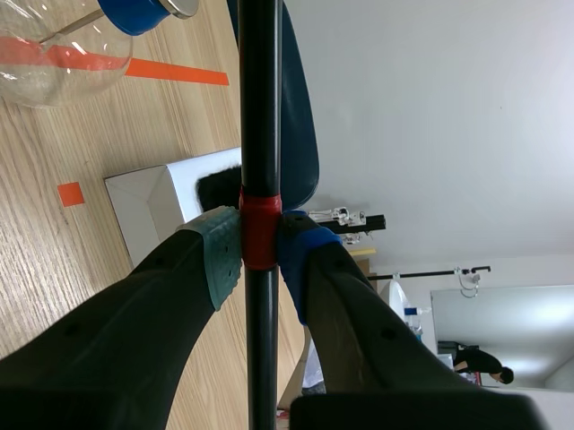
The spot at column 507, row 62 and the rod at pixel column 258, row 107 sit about 1.407 metres from each other.
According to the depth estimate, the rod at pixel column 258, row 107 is 0.108 metres from the camera.
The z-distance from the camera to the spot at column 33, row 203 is 0.269 metres.
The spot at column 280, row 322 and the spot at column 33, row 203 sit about 0.471 metres from each other.
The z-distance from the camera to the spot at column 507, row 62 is 1.194 metres.
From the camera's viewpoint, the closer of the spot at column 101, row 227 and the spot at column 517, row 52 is the spot at column 101, row 227.
